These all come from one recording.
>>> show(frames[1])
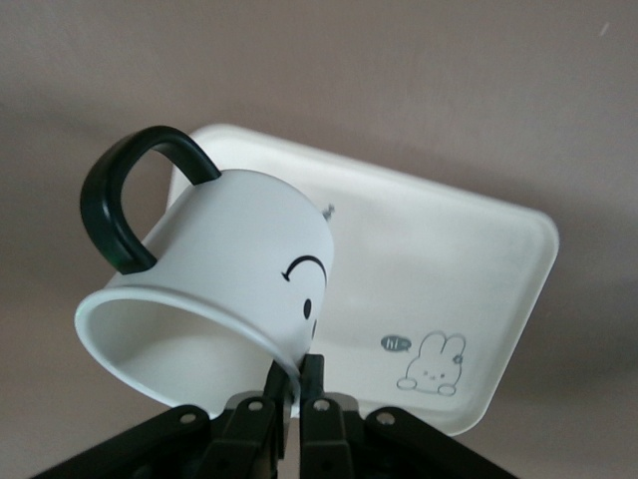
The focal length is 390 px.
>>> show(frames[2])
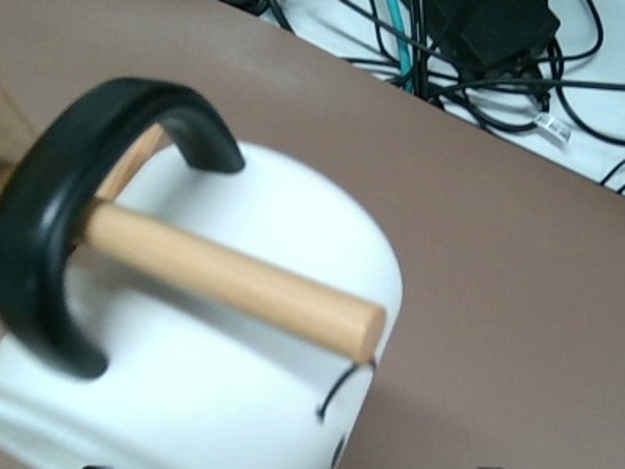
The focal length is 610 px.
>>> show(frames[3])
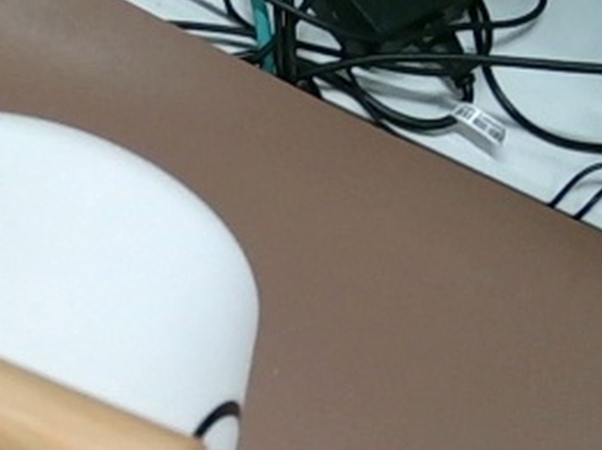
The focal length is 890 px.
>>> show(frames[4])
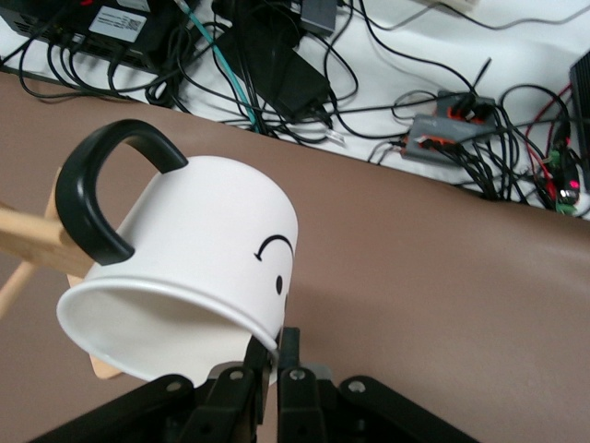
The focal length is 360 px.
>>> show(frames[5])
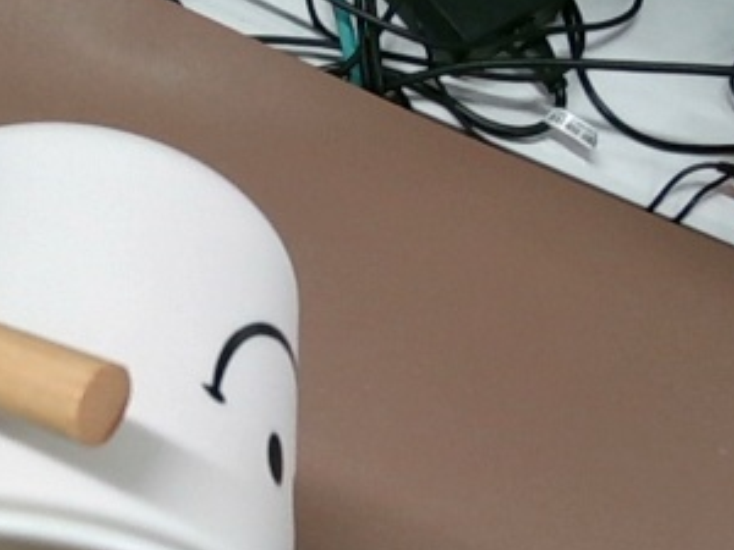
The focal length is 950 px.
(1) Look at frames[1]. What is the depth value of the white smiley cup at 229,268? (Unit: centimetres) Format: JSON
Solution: {"value_cm": 13.0}
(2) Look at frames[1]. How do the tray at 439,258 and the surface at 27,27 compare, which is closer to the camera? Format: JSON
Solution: {"value": "surface at 27,27"}
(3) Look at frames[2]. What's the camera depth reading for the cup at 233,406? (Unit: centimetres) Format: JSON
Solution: {"value_cm": 13.1}
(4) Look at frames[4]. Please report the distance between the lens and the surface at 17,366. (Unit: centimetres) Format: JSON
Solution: {"value_cm": 41.6}
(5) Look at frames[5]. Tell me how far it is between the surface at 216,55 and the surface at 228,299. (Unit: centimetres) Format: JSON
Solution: {"value_cm": 36.4}
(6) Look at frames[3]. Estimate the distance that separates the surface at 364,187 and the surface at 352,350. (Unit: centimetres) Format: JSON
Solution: {"value_cm": 8.8}
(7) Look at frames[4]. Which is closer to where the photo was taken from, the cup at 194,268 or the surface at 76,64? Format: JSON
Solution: {"value": "cup at 194,268"}
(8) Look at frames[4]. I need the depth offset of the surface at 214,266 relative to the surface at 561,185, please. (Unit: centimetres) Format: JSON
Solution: {"value_cm": -39.9}
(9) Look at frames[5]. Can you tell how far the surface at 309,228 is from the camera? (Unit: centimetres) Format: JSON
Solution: {"value_cm": 47.2}
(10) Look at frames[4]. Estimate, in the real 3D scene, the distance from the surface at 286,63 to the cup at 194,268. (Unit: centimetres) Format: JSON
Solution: {"value_cm": 50.0}
